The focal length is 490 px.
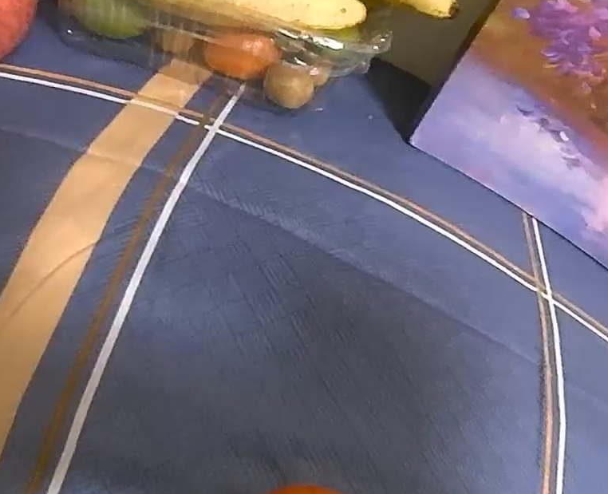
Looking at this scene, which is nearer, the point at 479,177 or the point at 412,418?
the point at 412,418

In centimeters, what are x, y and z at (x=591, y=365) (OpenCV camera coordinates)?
(16.5, 5.7, 24.1)

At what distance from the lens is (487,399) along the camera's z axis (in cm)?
19.6

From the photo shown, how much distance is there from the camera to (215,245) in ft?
0.62

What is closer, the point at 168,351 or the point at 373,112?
the point at 168,351

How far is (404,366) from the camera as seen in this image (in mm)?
188

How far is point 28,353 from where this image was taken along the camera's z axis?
5.46 inches

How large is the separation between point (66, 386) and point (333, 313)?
103 mm

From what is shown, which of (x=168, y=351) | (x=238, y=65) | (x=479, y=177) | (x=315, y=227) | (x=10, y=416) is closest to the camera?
(x=10, y=416)

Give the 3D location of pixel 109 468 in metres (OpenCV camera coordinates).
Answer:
(-0.059, 0.063, 0.127)

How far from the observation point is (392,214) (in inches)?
9.47

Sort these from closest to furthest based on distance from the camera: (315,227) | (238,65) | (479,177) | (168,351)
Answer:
(168,351)
(315,227)
(238,65)
(479,177)

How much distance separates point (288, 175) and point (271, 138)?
2.7cm

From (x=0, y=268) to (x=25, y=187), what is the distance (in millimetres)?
40

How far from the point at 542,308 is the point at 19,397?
0.25m

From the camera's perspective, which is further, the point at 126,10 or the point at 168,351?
the point at 126,10

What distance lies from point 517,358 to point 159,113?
0.21 m

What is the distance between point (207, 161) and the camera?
0.22 m

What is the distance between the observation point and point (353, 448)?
16.0 centimetres

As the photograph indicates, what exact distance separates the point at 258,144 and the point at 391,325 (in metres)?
0.11

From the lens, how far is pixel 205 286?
17.7 centimetres

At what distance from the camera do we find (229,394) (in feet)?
0.51

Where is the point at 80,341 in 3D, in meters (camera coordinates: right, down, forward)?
(-0.074, 0.028, 0.148)
